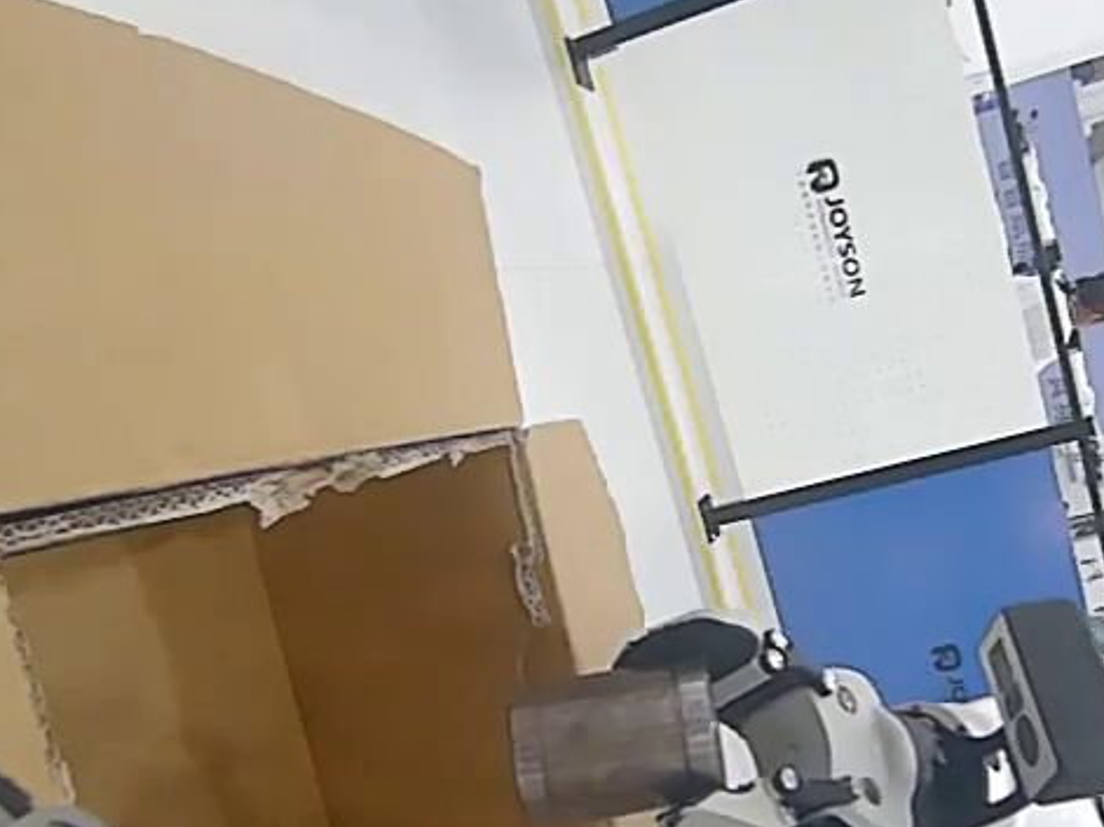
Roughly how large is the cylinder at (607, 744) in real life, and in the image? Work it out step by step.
Real size ≈ 7.0 cm
Endpoints: (514, 759), (718, 727)
Size in pixels = √((718 − 514)² + (759 − 727)²) = 206 px
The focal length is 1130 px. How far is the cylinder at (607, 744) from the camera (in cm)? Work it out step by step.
Depth = focal length × real size / size in pixels = 1130 × 7.0 / 206 = 38.4 cm
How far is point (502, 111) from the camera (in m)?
2.599
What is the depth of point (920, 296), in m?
3.052
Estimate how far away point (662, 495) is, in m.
3.104
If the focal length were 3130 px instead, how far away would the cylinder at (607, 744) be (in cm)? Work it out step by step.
Depth = focal length × real size / size in pixels = 3130 × 7.0 / 206 = 106.4 cm
